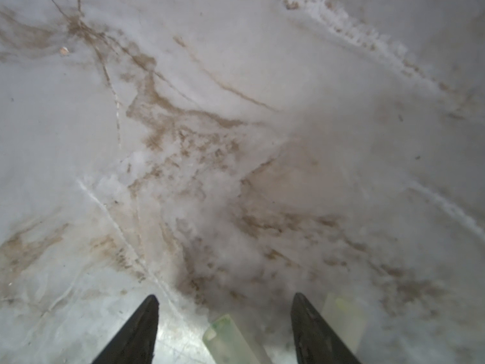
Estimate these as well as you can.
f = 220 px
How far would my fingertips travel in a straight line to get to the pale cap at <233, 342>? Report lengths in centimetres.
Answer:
2.0 cm
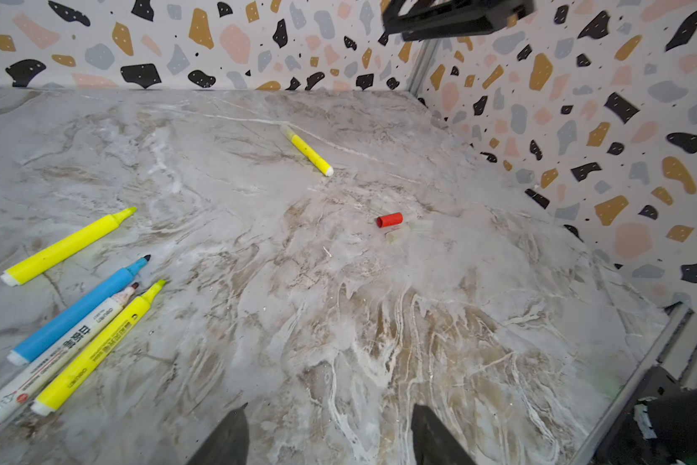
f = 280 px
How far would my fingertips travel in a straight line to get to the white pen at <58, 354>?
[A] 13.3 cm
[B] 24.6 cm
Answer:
B
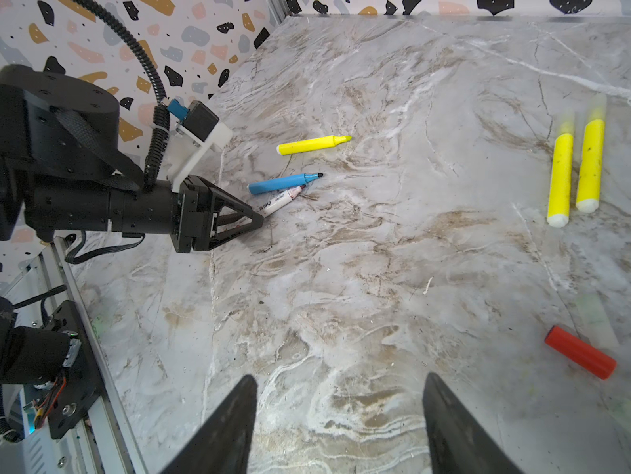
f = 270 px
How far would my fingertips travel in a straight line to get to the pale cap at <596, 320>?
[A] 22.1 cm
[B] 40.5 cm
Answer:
A
